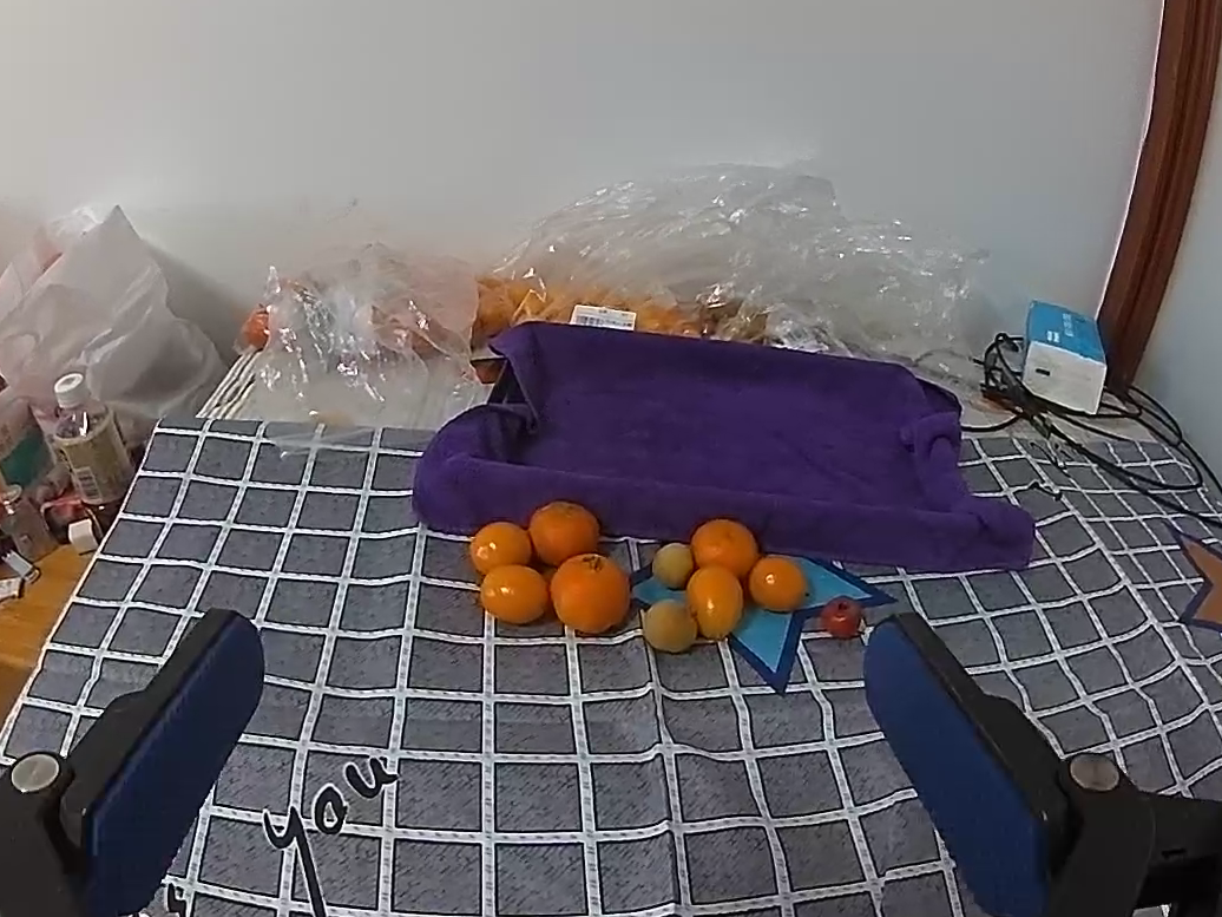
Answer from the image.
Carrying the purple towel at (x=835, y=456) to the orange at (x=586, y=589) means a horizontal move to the left in the frame.
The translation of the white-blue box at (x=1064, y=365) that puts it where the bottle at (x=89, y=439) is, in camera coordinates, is 87.9 cm left, 6.8 cm down and 7.3 cm back.
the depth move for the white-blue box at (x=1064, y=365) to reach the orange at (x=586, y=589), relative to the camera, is closer
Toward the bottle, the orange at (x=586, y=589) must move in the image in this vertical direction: up.
